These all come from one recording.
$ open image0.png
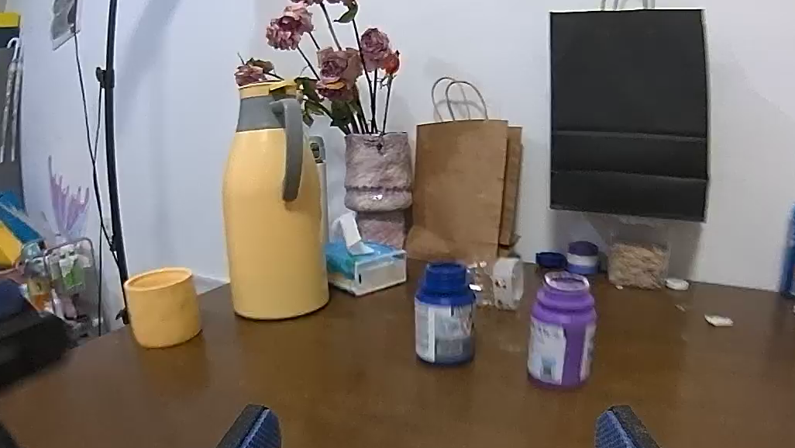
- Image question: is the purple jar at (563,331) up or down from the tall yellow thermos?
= down
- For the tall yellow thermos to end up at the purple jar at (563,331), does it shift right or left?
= right
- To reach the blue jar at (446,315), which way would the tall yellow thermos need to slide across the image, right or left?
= right
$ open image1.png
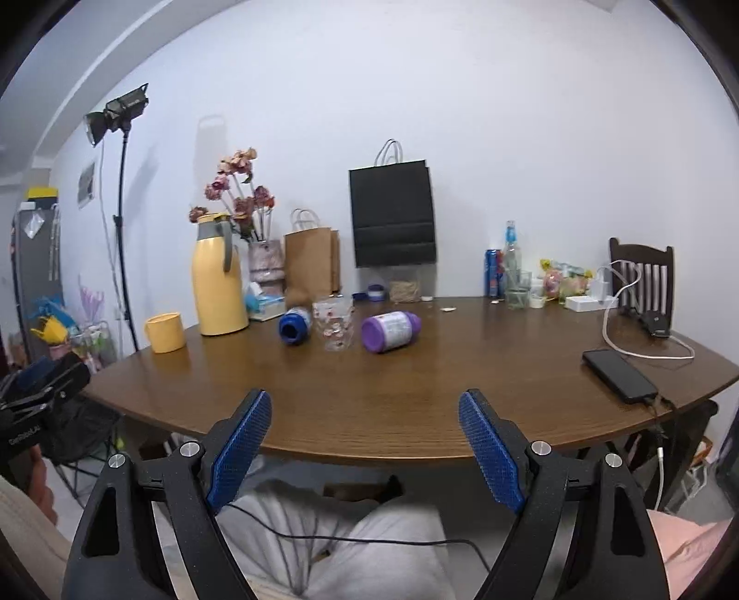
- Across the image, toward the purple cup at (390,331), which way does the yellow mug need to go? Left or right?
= right
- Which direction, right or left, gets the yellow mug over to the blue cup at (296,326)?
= right
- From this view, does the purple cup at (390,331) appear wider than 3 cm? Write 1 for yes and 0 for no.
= 1
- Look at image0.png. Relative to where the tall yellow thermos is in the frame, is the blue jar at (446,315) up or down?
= down
